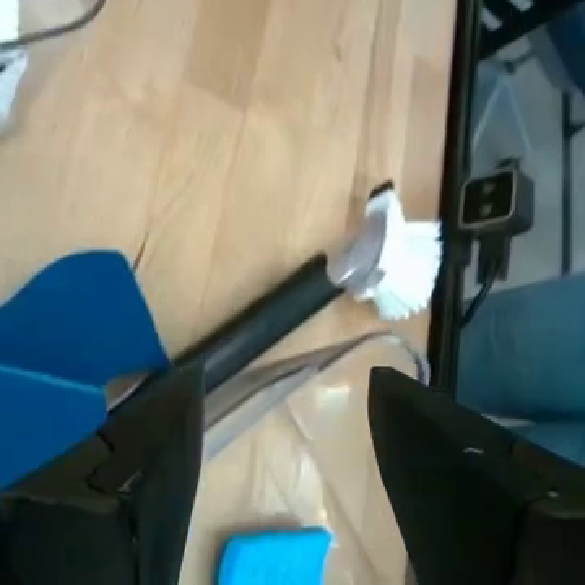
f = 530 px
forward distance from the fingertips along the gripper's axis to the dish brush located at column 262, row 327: 171 mm
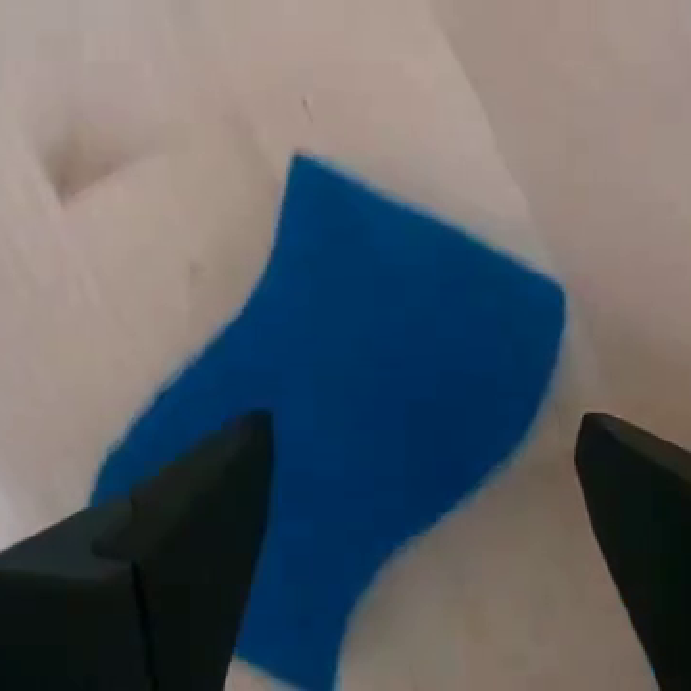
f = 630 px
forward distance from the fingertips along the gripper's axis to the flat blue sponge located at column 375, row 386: 26 mm
